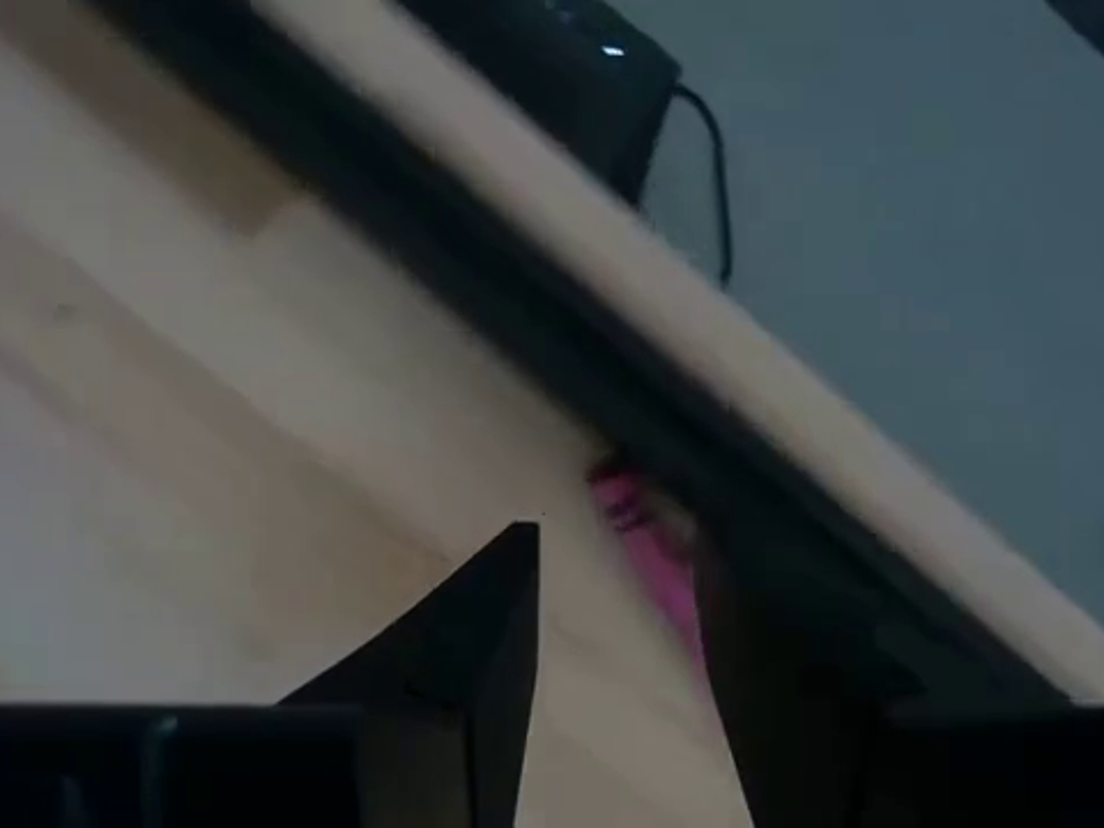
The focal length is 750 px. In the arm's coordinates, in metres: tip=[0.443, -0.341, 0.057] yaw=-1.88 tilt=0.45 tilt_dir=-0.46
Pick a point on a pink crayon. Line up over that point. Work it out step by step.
Pink crayon: pixel (658, 553)
Going straight down, the gripper lands at: (585, 523)
Error right in the image ≈ 0.015 m
Error up in the image ≈ -0.006 m
Image right, in the arm's axes = (cos(yaw), sin(yaw)) = (cos(-1.88), sin(-1.88)) = (-0.304, -0.953)
Image up, in the arm's axes = (-sin(yaw), cos(yaw)) = (0.953, -0.304)
Move = error right * image right + error up * image up = 0.015 * (-0.304, -0.953) + (-0.006) * (0.953, -0.304) = (-0.010, -0.012) m
New position = tip + move = (0.443, -0.341) + (-0.010, -0.012) = (0.433, -0.353) m
Length of the move = sqrt((-0.010)^2 + (-0.012)^2) = 0.016 m
Already lined up (within 0.02 m)? 0.016 < 0.02, so yes
